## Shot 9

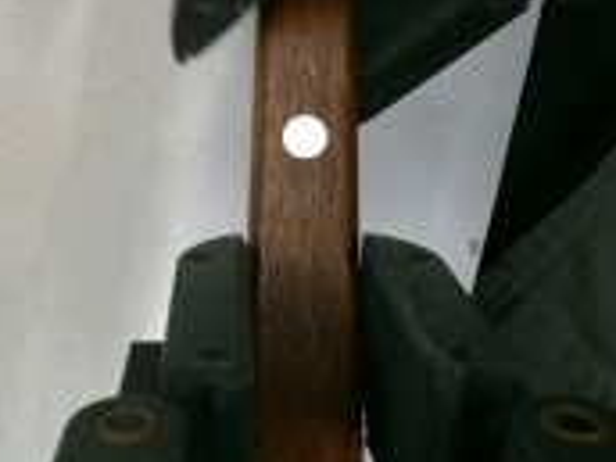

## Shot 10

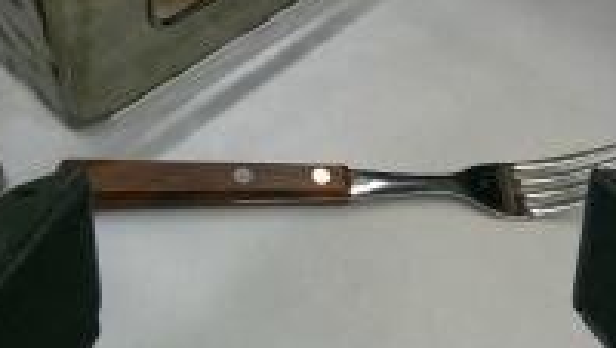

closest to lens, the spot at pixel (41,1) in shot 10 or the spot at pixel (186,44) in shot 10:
the spot at pixel (41,1) in shot 10
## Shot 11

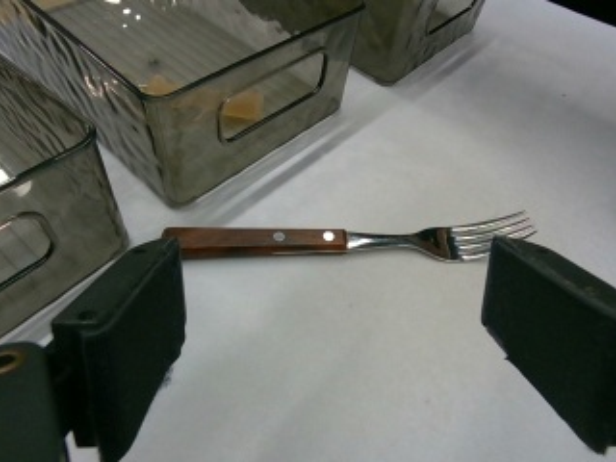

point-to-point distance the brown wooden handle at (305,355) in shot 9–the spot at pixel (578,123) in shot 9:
0.185 m
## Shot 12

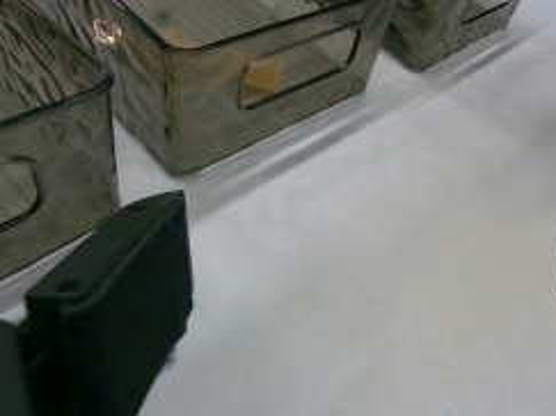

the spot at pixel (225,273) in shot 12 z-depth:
0.227 m
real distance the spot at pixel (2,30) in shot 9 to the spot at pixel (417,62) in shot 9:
0.085 m
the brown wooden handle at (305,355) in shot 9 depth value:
0.090 m
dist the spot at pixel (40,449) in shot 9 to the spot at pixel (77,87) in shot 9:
0.072 m
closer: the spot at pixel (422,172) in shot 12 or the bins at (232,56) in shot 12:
the bins at (232,56) in shot 12
